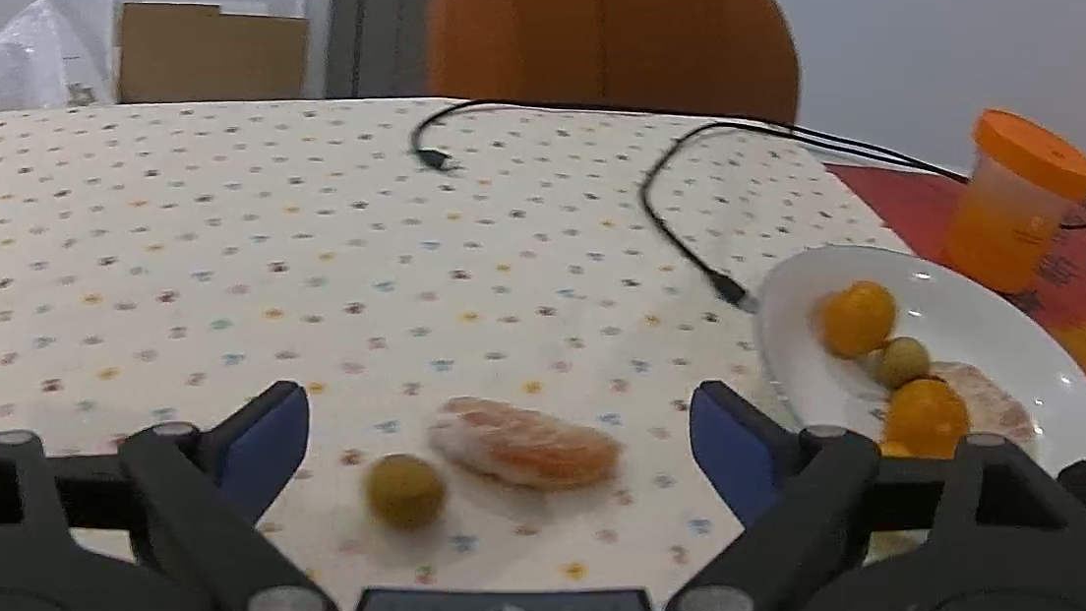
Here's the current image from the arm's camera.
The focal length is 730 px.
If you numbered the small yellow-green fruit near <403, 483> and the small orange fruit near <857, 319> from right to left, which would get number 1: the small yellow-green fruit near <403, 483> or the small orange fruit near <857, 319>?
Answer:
the small orange fruit
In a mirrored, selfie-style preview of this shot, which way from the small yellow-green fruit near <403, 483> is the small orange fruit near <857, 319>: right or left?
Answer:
left
